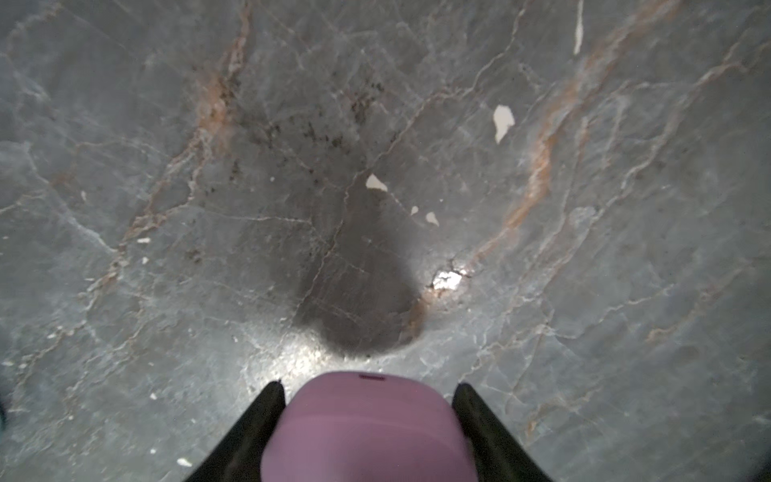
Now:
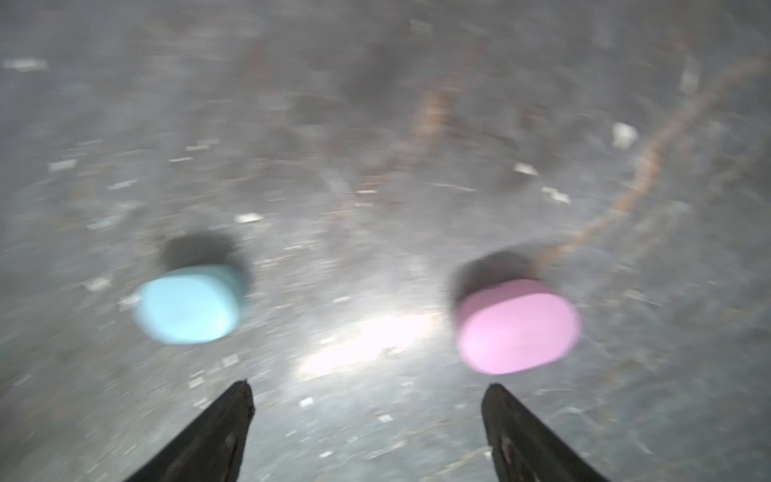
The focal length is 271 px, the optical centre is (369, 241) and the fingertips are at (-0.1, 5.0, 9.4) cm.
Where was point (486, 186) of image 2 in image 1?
[325, 214]
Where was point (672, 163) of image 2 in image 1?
[570, 157]
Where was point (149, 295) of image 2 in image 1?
out of view
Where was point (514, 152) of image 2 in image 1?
[354, 159]
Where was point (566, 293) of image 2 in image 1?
[463, 339]
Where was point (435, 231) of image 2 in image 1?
[262, 286]
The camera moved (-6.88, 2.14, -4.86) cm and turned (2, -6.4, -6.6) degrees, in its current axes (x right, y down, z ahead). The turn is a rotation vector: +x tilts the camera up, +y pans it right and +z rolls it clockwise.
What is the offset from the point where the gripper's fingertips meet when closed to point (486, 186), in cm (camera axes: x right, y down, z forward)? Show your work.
In image 1: (325, 214)
Lens distortion: small
Corrected for the turn = (325, 214) rotated by (-2, 6.4, 6.6) degrees = (358, 221)
Shift in x = 358 - 486 = -128 px
Pixels from centre = 358 - 369 = -11 px
Depth = (focal length * move right - pixels from centre * move ahead) / shift = (271 * (-6.88) - (-11) * (-4.86)) / (-128) = (-1864.48 - 53.46) / (-128) = -1917.94 / (-128) = 15.0 cm
Right of the camera = (x - centre x) * depth / focal length = (486 - 369) * 15.0 / 271 = 6.5 cm
Down from the camera = (y - centre y) * depth / focal length = (186 - 241) * 15.0 / 271 = -3.0 cm
From the fingertips = (right, down, depth) - fingertips = (6.5, -3.0, 15.0) - (-0.1, 5.0, 9.4) = (6.6, -8.0, 5.6) cm
Would closing now pinch that exact spot? no
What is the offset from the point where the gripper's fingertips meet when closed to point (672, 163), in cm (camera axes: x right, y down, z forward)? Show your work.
In image 1: (570, 157)
Lens distortion: small
Corrected for the turn = (570, 157) rotated by (-2, 6.4, 6.6) degrees = (628, 187)
Shift in x = 628 - 672 = -44 px
Pixels from centre = 628 - 369 = 259 px
Depth = (focal length * move right - pixels from centre * move ahead) / shift = (271 * (-6.88) - 259 * (-4.86)) / (-44) = (-1864.48 - (-1258.74)) / (-44) = -605.74 / (-44) = 13.8 cm
Right of the camera: about 15.5 cm
Down from the camera: about -3.8 cm
From the fingertips = (right, down, depth) - fingertips = (15.5, -3.8, 13.8) - (-0.1, 5.0, 9.4) = (15.6, -8.8, 4.4) cm
Would closing now pinch that exact spot? no
